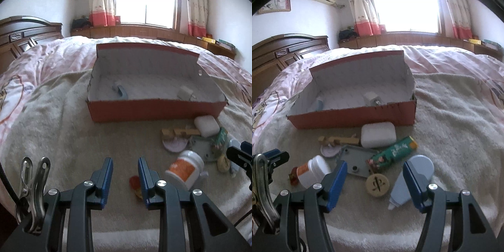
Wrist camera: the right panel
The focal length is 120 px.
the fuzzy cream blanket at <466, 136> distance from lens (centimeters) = 17
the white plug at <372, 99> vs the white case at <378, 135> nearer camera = white case
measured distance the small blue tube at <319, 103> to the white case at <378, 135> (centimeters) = 19
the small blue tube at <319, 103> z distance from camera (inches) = 11
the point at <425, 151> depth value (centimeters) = 17
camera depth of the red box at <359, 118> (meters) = 0.20
